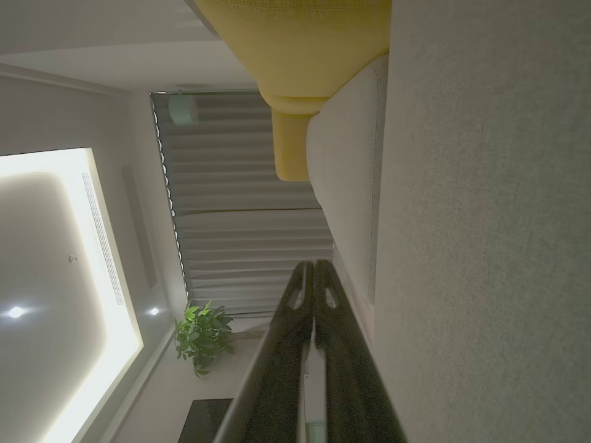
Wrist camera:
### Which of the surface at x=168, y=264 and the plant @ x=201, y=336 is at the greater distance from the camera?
The surface at x=168, y=264

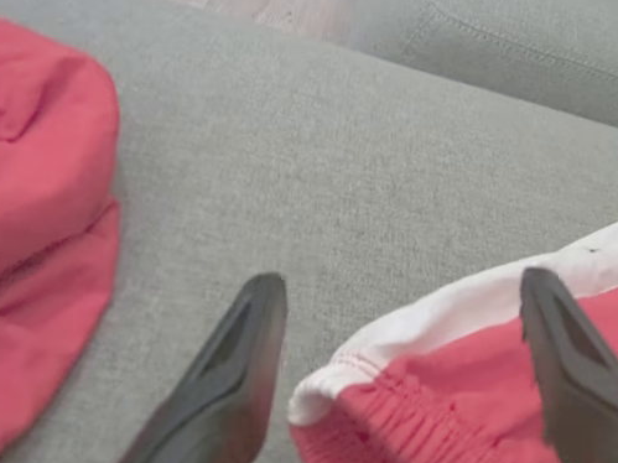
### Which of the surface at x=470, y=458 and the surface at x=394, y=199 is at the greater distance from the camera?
The surface at x=394, y=199

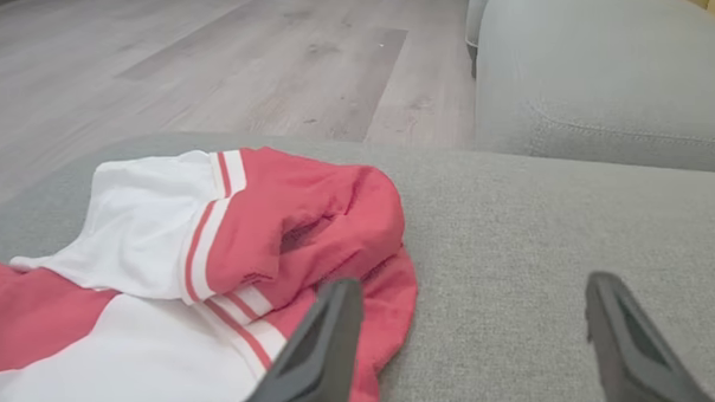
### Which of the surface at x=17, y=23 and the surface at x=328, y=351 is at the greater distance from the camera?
The surface at x=17, y=23

